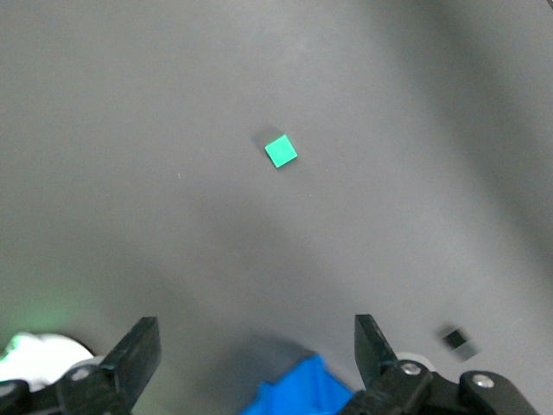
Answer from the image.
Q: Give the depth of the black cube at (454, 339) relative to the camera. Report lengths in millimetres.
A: 609 millimetres
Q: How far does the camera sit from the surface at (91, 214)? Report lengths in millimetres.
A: 557 millimetres
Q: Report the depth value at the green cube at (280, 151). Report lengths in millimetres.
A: 516 millimetres
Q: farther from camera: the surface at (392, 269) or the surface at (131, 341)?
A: the surface at (392, 269)
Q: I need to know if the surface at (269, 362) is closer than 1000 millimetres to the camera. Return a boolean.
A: true
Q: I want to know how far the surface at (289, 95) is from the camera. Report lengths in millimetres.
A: 499 millimetres
